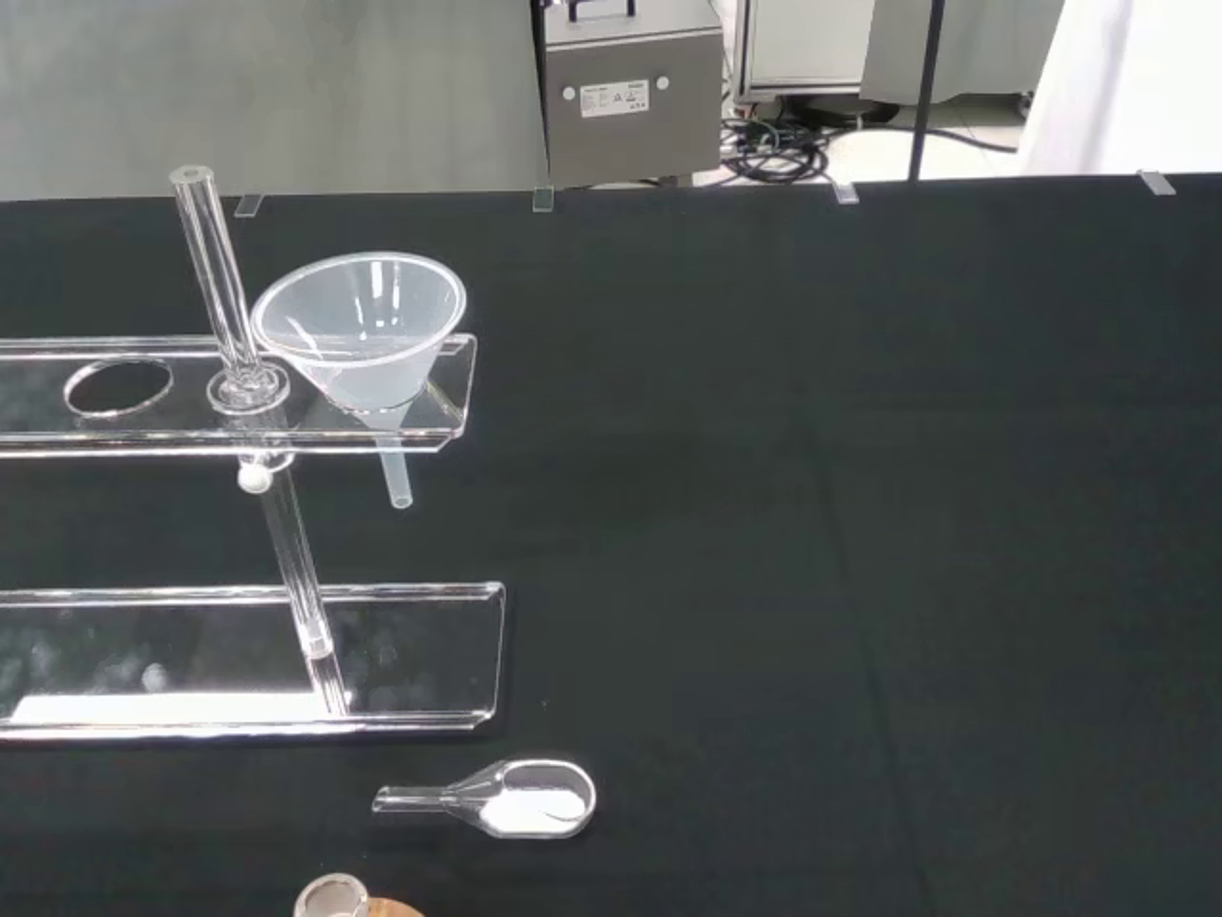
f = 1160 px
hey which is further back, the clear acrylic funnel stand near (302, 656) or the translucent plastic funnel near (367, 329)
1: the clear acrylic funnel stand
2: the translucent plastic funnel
1: the clear acrylic funnel stand

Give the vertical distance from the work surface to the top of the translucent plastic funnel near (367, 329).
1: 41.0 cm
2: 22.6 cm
2: 22.6 cm

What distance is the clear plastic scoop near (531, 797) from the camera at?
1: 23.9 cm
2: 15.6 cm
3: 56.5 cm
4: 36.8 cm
3: 56.5 cm

